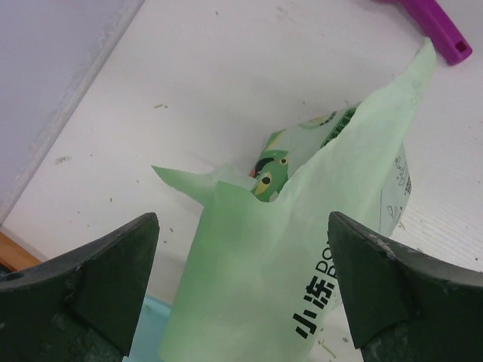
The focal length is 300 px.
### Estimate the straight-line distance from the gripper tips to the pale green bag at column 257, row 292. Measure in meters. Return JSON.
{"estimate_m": 0.049}

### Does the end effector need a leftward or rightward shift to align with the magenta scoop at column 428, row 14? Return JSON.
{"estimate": "right"}

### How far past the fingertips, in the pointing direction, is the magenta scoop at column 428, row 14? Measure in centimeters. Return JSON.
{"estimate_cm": 29.6}

